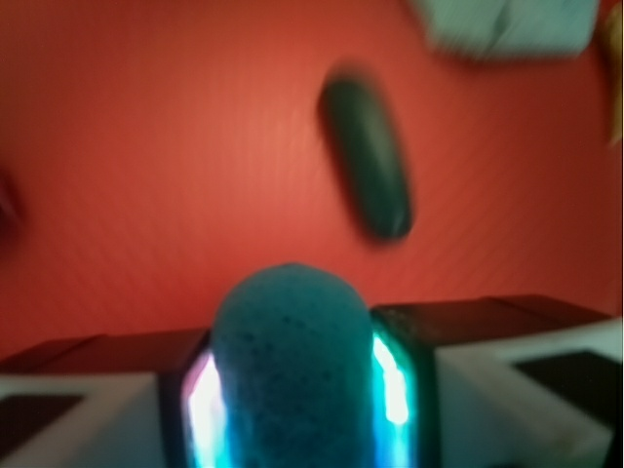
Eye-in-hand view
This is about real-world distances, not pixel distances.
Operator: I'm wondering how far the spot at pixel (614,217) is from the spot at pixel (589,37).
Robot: Roughly 98mm in a straight line.
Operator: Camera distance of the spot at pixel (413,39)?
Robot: Roughly 144mm.
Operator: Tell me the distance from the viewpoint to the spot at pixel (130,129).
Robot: The depth is 136mm.
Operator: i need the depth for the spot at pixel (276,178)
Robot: 142mm or so.
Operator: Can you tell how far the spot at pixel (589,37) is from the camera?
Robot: Estimated at 146mm.
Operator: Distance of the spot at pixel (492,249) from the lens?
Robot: 153mm from the camera.
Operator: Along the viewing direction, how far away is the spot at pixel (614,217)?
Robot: Maybe 158mm.
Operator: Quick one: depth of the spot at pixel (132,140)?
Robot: Estimated at 137mm.
